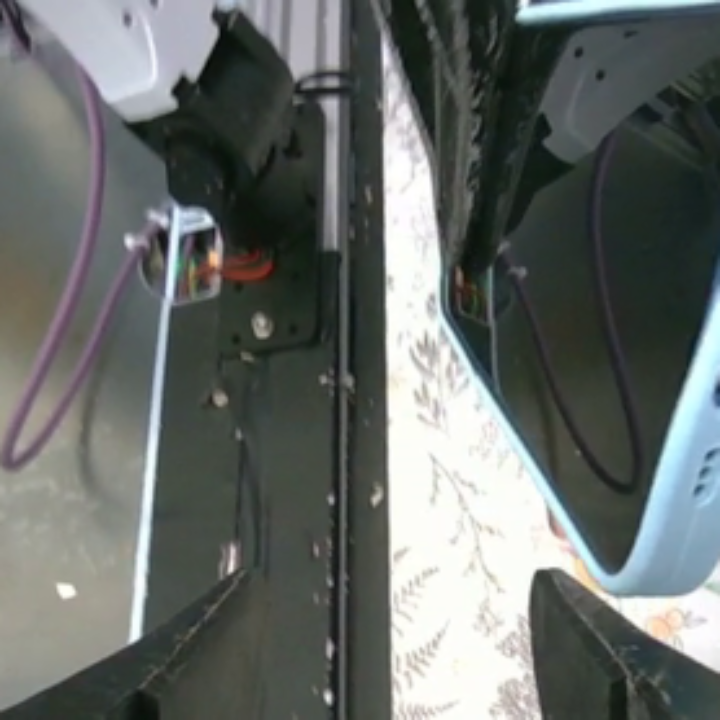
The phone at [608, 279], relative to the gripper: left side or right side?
right
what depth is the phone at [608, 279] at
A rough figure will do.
about 0.13 m
